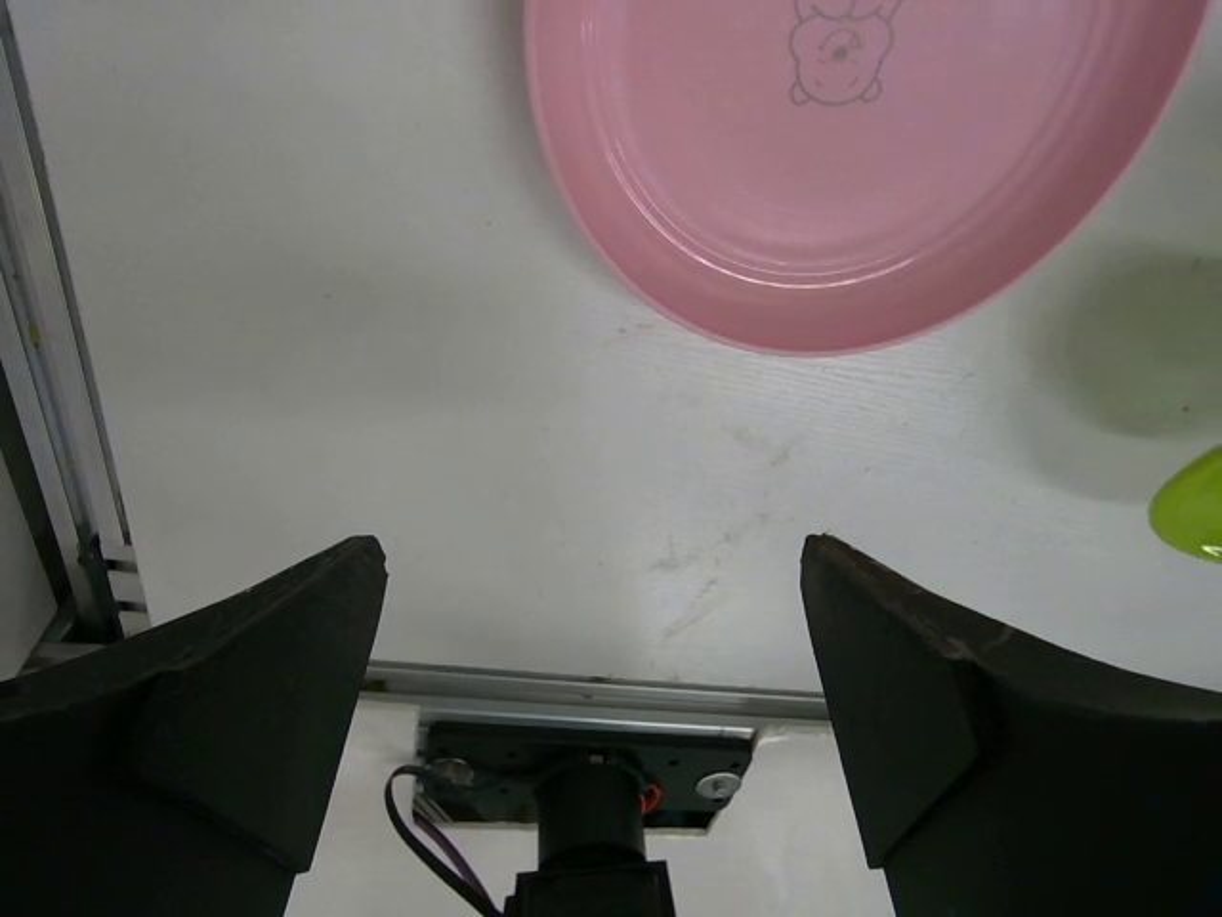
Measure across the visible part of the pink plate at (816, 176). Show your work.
Actual size ≈ 18.6 cm
Edge pixels: (556, 176), (1117, 176)
Apparent size = 1117 - 556 = 561 px
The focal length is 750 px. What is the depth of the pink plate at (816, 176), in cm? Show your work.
Distance from the camera = focal length * actual size / apparent size = 750 * 18.6 / 561 = 24.9 cm
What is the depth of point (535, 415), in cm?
31.0
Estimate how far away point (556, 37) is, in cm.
22.7
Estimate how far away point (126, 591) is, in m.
0.37
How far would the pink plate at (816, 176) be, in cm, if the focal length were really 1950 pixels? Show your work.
Distance from the camera = focal length * actual size / apparent size = 1950 * 18.6 / 561 = 64.7 cm
